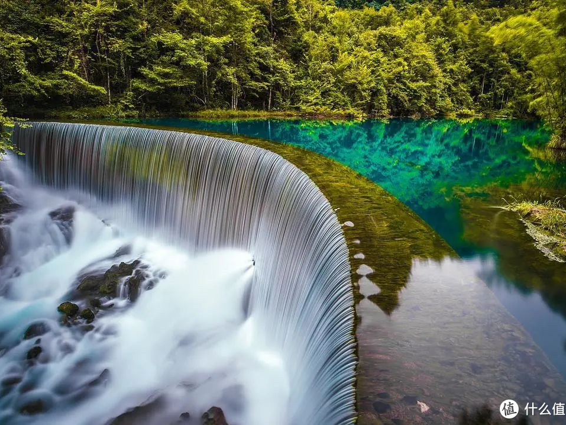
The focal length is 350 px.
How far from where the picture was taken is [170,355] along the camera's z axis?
5860mm

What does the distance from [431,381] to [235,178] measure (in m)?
6.12

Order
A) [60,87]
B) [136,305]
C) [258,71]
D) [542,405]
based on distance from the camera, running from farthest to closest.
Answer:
[258,71] > [60,87] > [136,305] > [542,405]

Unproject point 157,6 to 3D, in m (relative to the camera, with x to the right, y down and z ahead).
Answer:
(-7.44, -12.21, 20.80)

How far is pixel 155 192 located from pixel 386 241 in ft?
22.9

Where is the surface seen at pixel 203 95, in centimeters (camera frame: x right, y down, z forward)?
(-517, -756, 2269)

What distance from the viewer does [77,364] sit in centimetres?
566

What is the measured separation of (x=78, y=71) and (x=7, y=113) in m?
5.48

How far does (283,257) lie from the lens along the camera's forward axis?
5707 millimetres

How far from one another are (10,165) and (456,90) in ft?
129

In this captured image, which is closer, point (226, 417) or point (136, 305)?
point (226, 417)

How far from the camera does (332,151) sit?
1446 cm

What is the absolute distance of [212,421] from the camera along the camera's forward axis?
423cm

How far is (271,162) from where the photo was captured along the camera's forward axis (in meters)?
7.30

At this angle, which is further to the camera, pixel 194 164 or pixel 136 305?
pixel 194 164

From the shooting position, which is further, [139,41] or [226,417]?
[139,41]

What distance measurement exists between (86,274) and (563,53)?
1630 centimetres

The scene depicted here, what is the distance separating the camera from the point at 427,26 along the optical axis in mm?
43040

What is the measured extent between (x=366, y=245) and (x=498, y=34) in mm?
14028

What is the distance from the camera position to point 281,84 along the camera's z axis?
2550 cm

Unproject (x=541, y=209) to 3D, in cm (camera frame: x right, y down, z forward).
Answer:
(546, -6, 745)

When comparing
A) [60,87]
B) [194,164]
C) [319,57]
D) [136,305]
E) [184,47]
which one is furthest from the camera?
[319,57]

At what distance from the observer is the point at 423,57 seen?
3292cm
